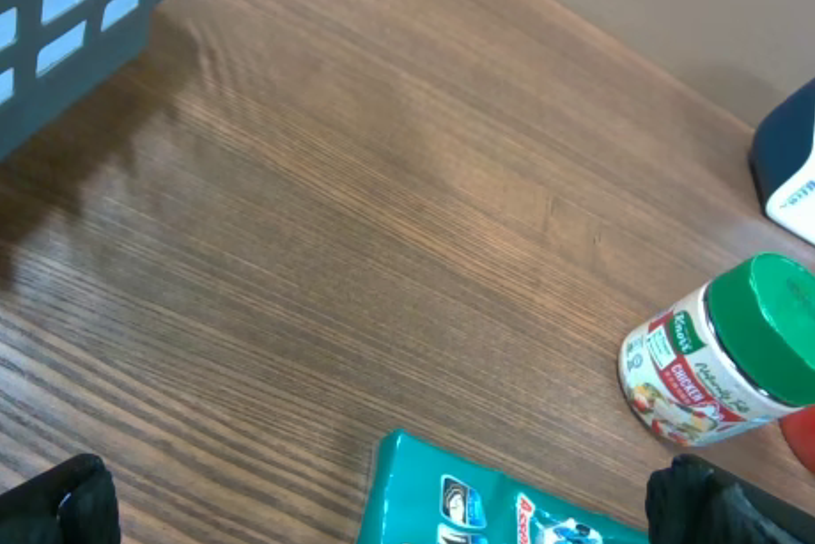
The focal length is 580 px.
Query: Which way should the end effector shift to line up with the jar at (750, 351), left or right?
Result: For the jar at (750, 351), it's right.
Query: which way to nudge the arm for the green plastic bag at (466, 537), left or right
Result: Easy: right.
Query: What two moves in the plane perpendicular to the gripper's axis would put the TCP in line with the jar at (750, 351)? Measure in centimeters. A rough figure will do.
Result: In the gripper's own frame, pointing the fingers straight at the jar at (750, 351) calls for a shift of 15 cm to the right and 6 cm down.
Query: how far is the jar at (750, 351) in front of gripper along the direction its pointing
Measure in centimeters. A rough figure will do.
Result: 13 cm ahead.
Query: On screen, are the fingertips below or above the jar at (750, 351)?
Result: In the photo, the fingertips are below the jar at (750, 351).
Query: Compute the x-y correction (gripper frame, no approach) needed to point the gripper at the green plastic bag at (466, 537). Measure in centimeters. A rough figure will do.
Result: Go 3 cm to the right and 9 cm down.
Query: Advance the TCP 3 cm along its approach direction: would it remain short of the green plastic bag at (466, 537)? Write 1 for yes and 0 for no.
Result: 1
